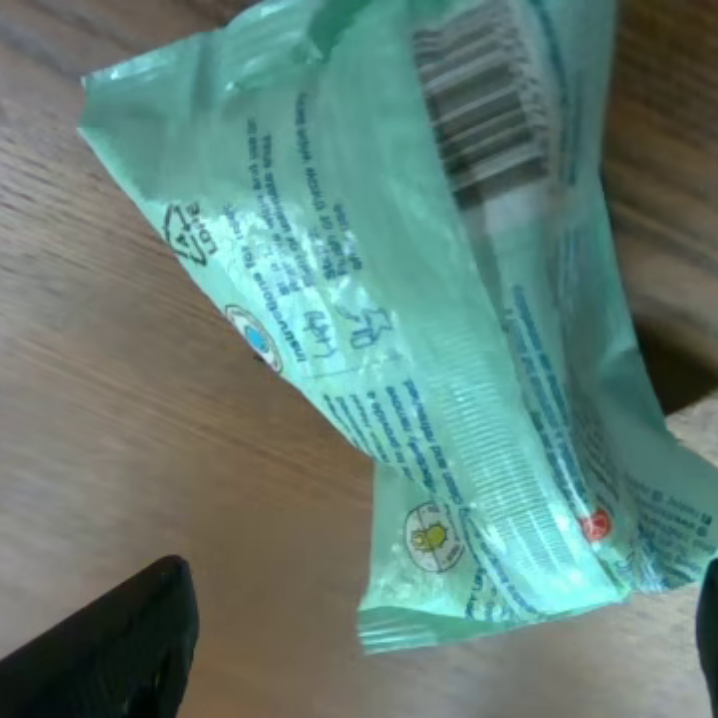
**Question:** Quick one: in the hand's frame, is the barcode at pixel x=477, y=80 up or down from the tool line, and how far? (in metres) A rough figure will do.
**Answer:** For the arm to point straight at the barcode at pixel x=477, y=80, its up/down shift in gripper coordinates is 0.07 metres up.

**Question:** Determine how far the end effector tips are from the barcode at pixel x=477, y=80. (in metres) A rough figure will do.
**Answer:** The gap from the gripper tips to the barcode at pixel x=477, y=80 is around 0.07 metres.

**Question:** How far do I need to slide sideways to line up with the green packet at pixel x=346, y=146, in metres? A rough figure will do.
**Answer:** The TCP must translate sideways to align with the green packet at pixel x=346, y=146, by 0.01 metres to the left.

